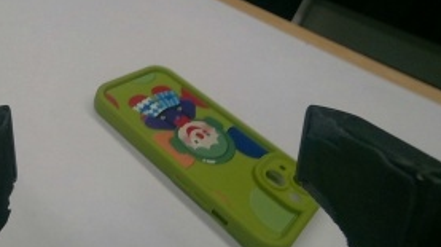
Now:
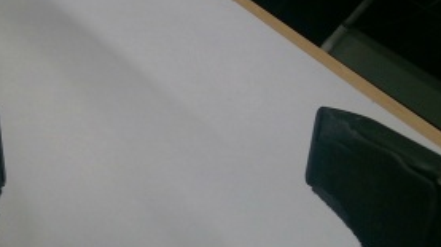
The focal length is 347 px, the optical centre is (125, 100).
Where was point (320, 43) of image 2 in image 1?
[291, 17]
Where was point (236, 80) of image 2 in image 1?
[171, 41]
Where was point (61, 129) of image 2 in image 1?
[0, 95]
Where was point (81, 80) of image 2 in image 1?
[20, 56]
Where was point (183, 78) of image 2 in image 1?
[119, 45]
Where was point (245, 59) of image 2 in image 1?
[181, 24]
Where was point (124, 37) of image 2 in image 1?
[63, 19]
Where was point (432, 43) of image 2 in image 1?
out of view
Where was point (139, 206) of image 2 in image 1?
[72, 145]
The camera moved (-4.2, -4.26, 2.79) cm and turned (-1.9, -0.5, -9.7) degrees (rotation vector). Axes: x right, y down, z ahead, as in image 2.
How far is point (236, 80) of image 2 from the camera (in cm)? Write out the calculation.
Same point in image 1: (171, 41)
Lens distortion: small
Without the rotation = (171, 41) rotated by (1.9, 0.5, 9.7) degrees = (185, 38)
Shift in x = 185 − 236 = -51 px
Pixels from centre = 185 − 125 = 60 px
Depth = (focal length × move right − pixels from centre × move ahead) / shift = (347 × (-4.2) − 60 × 2.79) / (-51) = (-1457.4 − 167.4) / (-51) = -1624.8 / (-51) = 31.9 cm
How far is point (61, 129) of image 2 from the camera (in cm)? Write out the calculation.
Same point in image 1: (0, 95)
Lens distortion: small
Without the rotation = (0, 95) rotated by (1.9, 0.5, 9.7) degrees = (7, 63)
Shift in y = 63 − 129 = -66 px
Pixels from centre = 63 − 100 = -37 px
Depth = (focal length × move down − pixels from centre × move ahead) / shift = (347 × (-4.26) − (-37) × 2.79) / (-66) = (-1478.22 − (-103.23)) / (-66) = -1374.99 / (-66) = 20.8 cm
